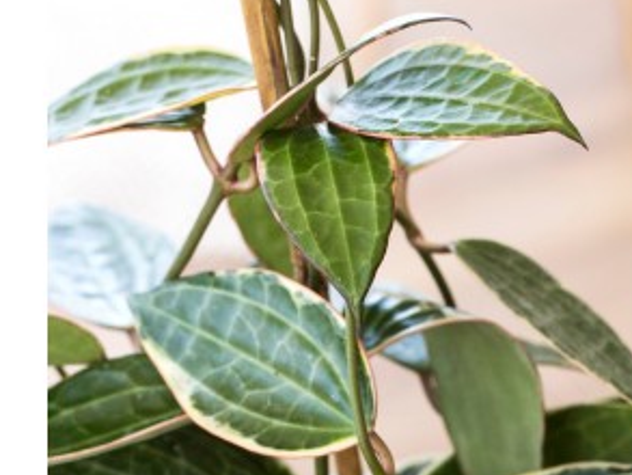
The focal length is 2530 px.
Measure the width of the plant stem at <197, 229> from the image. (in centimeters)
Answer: 0.4 centimeters.
